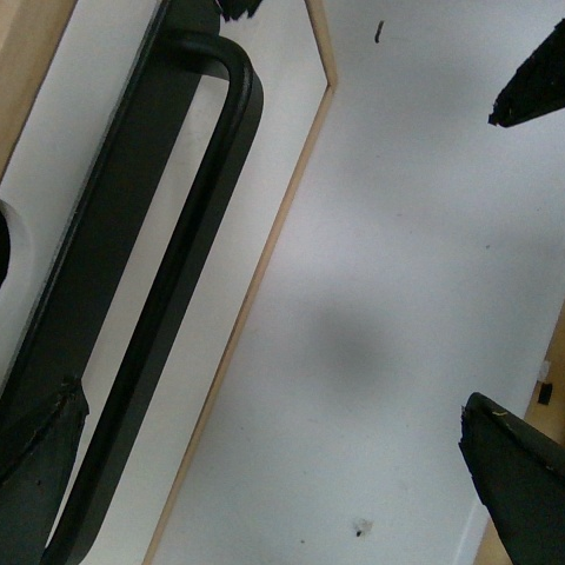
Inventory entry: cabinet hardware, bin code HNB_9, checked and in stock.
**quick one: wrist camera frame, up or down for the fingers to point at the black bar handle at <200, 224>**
up

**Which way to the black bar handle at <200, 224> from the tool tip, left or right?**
left

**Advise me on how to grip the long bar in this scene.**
Close the fingers around its middle.

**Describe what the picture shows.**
A close-up from a gripper camera shows a long black bar handle on a white panel with light wooden edging, above a pale, lightly marked surface, with dark gripper fingers at the edges.

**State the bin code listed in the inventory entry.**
HNB_9

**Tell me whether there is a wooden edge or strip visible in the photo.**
Yes, light wooden edging is visible.

